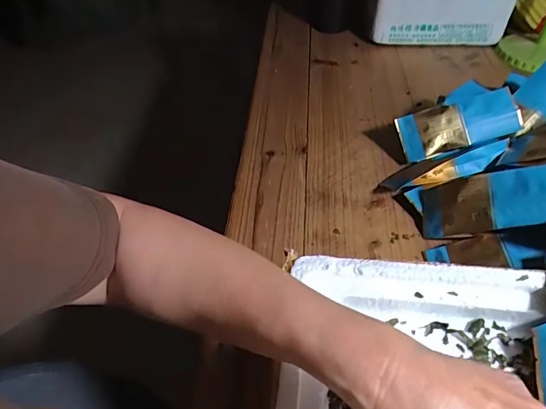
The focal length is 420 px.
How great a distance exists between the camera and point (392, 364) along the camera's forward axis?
7.77 inches

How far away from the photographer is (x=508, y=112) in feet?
1.55

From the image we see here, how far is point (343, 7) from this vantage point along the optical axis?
1.00 m

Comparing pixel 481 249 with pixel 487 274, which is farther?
pixel 481 249

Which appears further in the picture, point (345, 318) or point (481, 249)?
point (481, 249)

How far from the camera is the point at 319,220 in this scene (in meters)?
0.46

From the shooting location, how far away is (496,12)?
2.365ft

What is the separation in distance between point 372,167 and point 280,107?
21.4 cm

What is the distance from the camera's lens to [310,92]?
0.70m

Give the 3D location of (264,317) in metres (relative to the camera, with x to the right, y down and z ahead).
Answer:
(-0.005, 0.061, 0.225)

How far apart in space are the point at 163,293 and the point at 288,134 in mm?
382

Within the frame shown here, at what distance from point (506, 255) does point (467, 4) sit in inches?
20.86

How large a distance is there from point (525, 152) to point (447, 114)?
0.331 ft

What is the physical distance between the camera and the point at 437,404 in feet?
0.62

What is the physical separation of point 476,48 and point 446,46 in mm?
54

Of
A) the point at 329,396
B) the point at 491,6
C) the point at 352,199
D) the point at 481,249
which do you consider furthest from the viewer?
the point at 491,6

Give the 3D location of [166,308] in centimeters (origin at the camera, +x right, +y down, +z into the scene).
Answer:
(-6.5, 6.4, 25.7)

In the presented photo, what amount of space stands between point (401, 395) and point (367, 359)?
21 mm

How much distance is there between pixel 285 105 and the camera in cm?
67.0

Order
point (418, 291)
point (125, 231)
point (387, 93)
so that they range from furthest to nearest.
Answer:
1. point (387, 93)
2. point (418, 291)
3. point (125, 231)

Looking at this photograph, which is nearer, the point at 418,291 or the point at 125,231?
the point at 125,231

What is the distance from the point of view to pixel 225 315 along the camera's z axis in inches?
9.30

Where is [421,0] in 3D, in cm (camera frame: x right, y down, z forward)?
(25.5, -35.1, 71.5)
